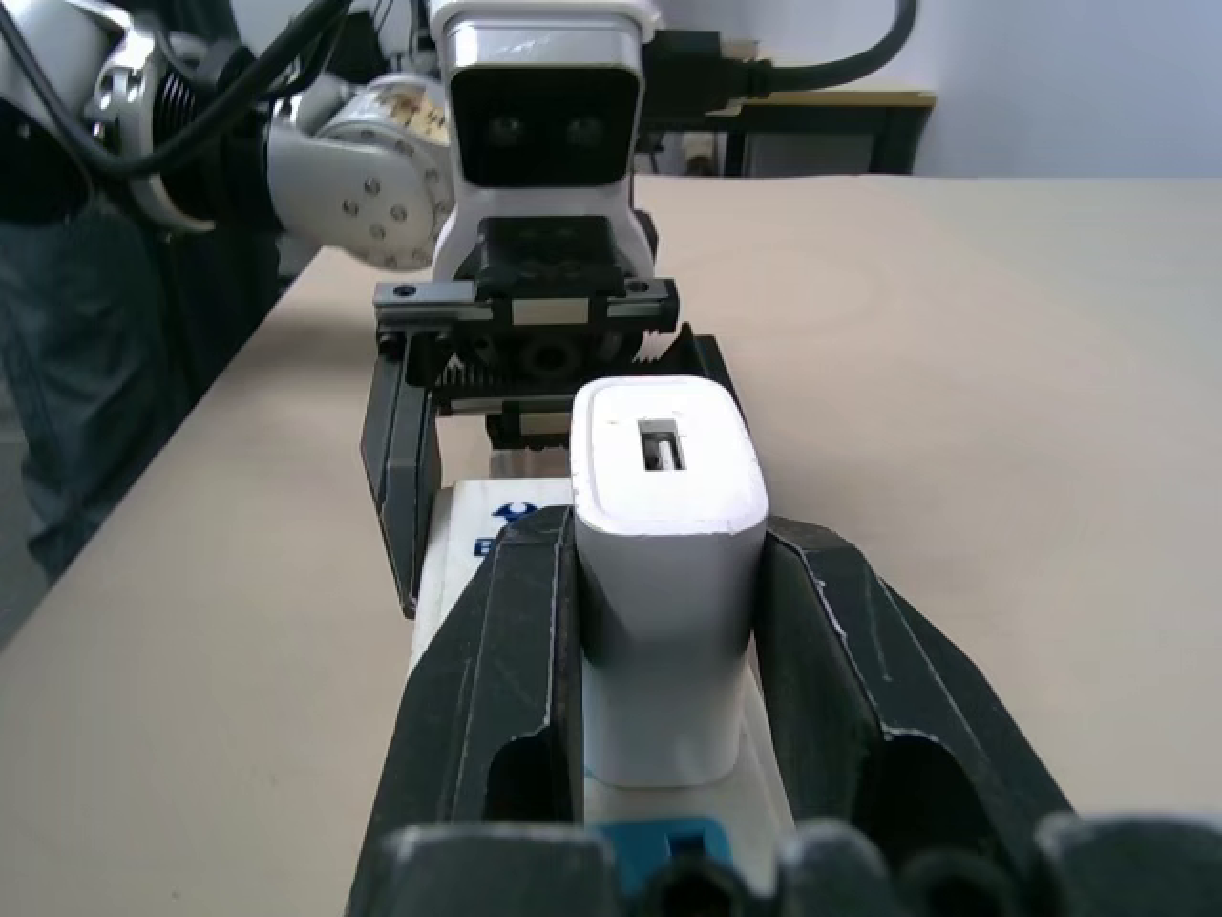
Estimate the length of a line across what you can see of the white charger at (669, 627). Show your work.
Physical size ≈ 5.6 cm
Edges: (669, 377), (669, 786)
Size in the image = 786 − 377 = 409 px
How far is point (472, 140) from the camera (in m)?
0.166
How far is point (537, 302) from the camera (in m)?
0.172
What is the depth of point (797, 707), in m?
0.077
